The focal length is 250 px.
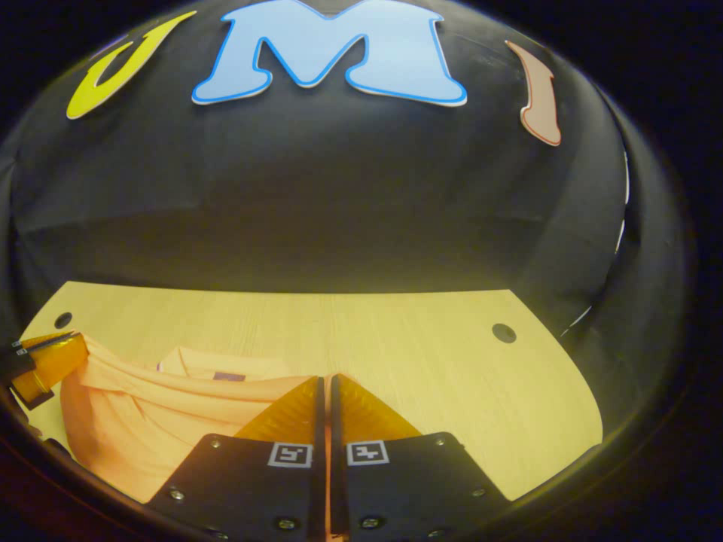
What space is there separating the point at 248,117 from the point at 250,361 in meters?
0.34

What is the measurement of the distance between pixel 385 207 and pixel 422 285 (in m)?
0.19

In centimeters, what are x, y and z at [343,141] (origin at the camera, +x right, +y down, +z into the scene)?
(-1.5, -18.1, 25.6)

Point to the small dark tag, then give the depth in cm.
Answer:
[228, 376], 22.4 cm

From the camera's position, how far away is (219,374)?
222mm

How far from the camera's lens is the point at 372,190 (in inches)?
12.01

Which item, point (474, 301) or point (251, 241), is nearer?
point (251, 241)

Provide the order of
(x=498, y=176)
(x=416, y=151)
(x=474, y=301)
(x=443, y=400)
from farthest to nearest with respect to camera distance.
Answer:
1. (x=474, y=301)
2. (x=498, y=176)
3. (x=416, y=151)
4. (x=443, y=400)

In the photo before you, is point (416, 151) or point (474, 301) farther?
point (474, 301)

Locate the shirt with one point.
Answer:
(144, 429)

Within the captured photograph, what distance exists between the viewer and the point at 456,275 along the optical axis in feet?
1.44

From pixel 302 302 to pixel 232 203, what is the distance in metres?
0.21

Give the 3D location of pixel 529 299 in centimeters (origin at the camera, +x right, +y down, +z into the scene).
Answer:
(41.9, 7.4, 48.1)

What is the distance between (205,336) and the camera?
27.1 centimetres

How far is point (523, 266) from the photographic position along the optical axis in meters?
0.46

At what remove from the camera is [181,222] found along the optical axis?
0.885 feet

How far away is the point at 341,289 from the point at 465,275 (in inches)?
9.55

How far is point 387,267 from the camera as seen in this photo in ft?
1.30

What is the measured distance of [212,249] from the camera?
0.31 m
